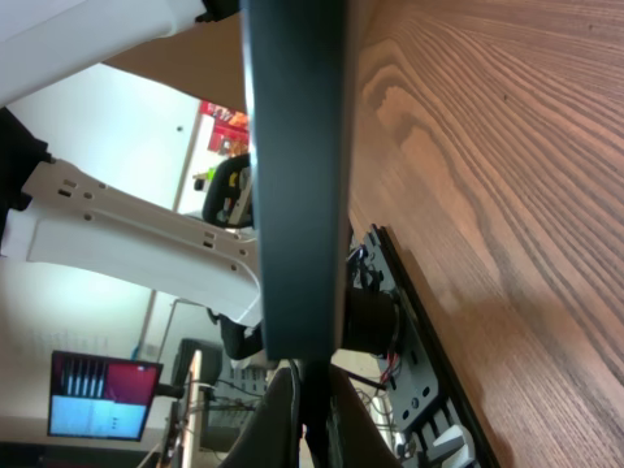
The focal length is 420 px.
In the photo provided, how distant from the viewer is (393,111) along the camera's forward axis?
58.6 cm

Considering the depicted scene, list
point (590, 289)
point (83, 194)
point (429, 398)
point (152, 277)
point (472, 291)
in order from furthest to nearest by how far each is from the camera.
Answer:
point (472, 291) → point (429, 398) → point (152, 277) → point (83, 194) → point (590, 289)

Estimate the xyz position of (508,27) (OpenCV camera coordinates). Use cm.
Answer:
(18.8, -19.7, 39.7)

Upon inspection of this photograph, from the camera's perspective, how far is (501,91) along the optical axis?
1.274 feet

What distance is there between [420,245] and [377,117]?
0.849ft

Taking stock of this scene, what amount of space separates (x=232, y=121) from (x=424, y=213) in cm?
182.6

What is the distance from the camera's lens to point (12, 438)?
2.933m

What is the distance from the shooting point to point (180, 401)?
5.428 ft

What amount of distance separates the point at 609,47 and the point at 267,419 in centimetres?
35.3

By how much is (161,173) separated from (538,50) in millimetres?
2165

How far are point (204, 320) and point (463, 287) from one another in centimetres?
267.0

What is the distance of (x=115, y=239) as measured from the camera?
29.3 cm

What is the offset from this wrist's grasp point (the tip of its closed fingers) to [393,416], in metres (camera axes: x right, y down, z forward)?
(0.075, 0.133, 0.290)

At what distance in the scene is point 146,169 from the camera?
2.241 metres

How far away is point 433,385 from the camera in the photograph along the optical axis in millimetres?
343

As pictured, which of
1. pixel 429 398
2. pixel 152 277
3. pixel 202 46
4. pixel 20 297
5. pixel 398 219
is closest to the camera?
pixel 152 277

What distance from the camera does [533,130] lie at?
341 mm

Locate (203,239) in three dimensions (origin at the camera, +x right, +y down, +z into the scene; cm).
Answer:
(-8.5, 0.5, 33.3)

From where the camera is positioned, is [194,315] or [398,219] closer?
[398,219]

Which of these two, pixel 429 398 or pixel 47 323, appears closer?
pixel 429 398

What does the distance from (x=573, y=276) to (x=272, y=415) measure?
27.8cm

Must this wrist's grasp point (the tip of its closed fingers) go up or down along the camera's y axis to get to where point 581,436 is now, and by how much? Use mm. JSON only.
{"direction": "down", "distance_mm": 87}

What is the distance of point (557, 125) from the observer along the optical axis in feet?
1.050

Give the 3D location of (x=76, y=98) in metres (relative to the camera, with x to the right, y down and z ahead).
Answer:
(-1.144, -0.660, 2.032)

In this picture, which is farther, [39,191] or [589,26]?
[589,26]

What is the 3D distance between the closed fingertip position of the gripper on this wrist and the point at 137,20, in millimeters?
188

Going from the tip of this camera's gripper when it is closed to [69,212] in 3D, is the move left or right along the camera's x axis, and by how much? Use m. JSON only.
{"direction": "left", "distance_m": 0.161}
